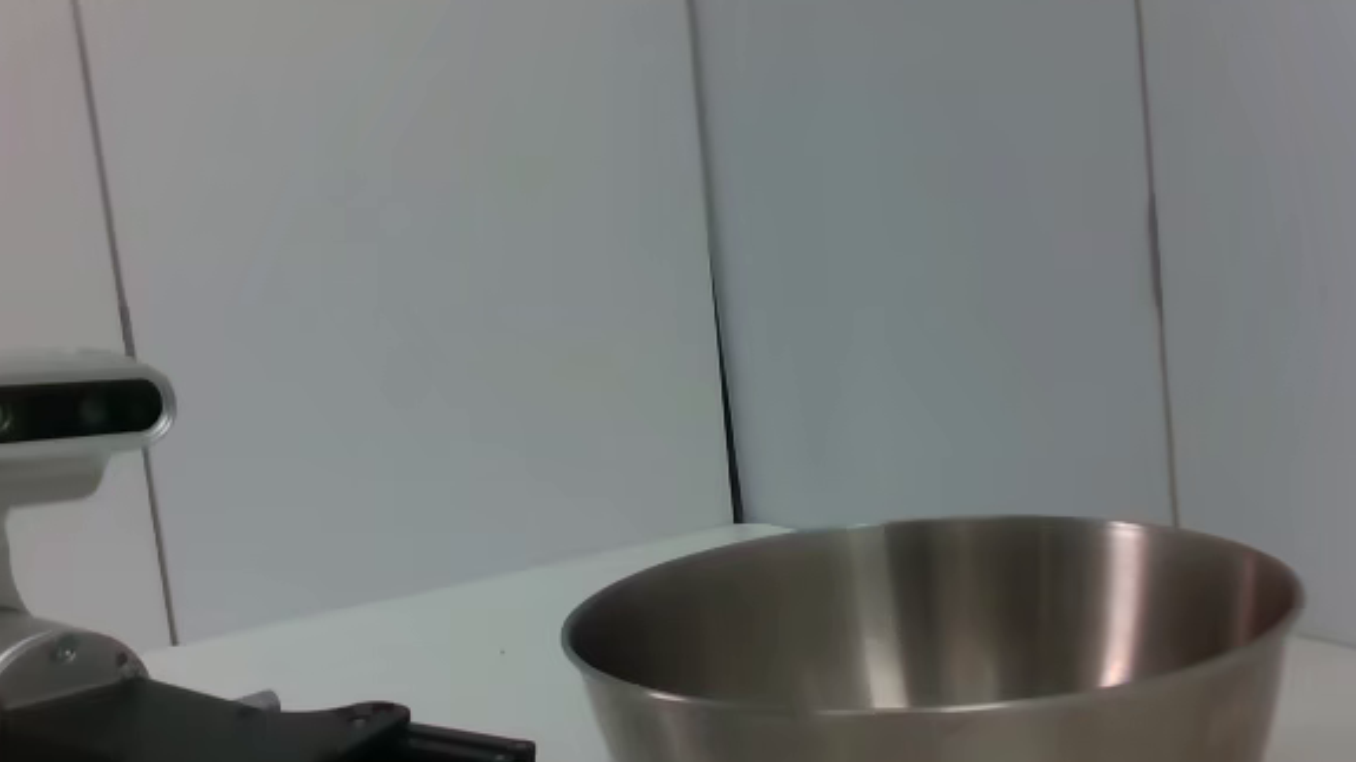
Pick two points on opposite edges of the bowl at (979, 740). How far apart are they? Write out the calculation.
Real size ~ 18.0 cm
Opposite edges: (611, 756), (1269, 729)
Size in pixels = sqrt((1269 - 611)**2 + (756 - 729)**2) = 659 px
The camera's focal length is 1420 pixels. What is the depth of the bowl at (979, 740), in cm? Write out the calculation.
Depth = focal length * real size / size in pixels = 1420 * 18.0 / 659 = 38.8 cm
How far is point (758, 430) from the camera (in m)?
1.037
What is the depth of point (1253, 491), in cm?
67.0
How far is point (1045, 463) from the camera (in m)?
0.787
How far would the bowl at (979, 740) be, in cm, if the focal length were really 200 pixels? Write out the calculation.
Depth = focal length * real size / size in pixels = 200 * 18.0 / 659 = 5.5 cm
